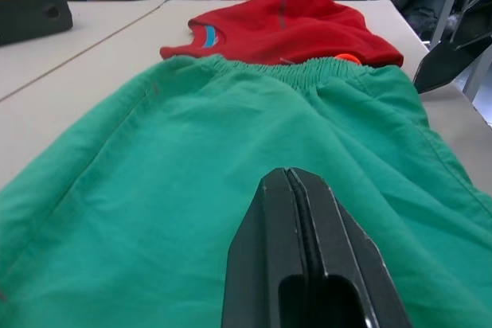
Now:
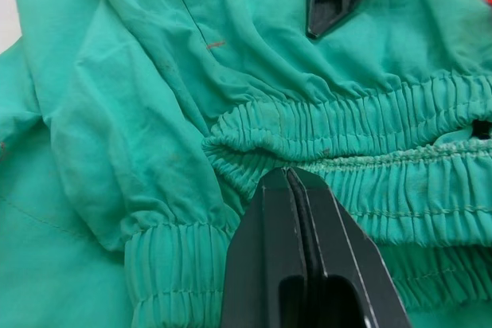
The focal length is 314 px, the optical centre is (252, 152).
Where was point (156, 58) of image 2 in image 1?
out of view
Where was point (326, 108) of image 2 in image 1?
out of view
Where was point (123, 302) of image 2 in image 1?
out of view
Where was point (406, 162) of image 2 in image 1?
out of view
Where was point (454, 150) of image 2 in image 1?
out of view
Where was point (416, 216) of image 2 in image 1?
out of view
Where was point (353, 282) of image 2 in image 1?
on the gripper
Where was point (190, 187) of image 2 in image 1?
out of view
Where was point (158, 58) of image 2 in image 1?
out of view
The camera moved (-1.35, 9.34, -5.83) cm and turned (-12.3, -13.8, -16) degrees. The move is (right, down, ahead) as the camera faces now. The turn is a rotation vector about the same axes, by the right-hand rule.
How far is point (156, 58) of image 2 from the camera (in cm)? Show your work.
In image 1: out of view, so can't triangulate
Depth ≈ 11.6 cm
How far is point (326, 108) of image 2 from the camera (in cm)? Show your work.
In image 1: out of view, so can't triangulate
Depth ≈ 11.0 cm
